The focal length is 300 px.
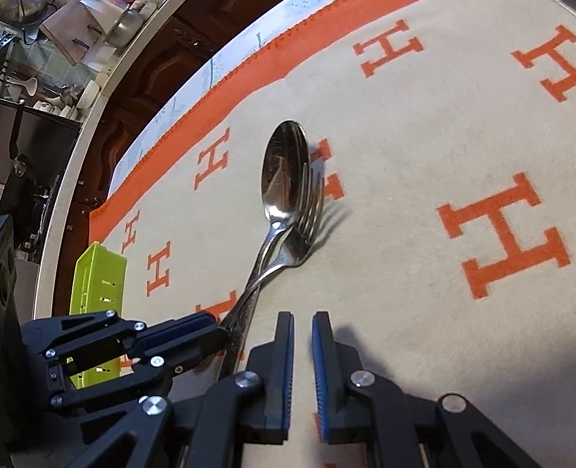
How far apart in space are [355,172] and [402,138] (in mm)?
32

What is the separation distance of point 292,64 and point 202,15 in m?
0.632

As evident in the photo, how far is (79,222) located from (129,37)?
2.466ft

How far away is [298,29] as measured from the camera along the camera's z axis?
24.7 centimetres

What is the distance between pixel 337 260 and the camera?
0.147 metres

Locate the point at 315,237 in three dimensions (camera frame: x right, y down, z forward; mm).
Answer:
(15, 2, 159)

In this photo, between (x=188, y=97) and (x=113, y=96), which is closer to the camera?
(x=188, y=97)

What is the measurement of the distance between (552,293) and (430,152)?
0.087 metres

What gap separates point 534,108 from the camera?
0.320 ft

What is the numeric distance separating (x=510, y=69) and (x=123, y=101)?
992 mm

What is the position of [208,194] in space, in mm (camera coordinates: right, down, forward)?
(-67, -33, 243)

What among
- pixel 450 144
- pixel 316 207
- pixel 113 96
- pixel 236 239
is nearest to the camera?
pixel 450 144

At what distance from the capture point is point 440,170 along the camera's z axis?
125 mm

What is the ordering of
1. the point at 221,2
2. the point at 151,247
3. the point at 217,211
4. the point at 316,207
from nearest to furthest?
the point at 316,207 < the point at 217,211 < the point at 151,247 < the point at 221,2

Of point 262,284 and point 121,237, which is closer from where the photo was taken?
point 262,284

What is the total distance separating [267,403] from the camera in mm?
71

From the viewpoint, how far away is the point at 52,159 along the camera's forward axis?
76.7 centimetres

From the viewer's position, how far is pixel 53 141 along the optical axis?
713 mm

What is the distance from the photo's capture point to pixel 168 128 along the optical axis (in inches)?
15.35

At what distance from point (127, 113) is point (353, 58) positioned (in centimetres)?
88.2

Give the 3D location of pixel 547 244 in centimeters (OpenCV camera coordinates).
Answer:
(10.2, 0.3, 8.4)

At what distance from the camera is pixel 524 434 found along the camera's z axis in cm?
6.6

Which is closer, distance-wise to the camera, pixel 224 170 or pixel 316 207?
pixel 316 207
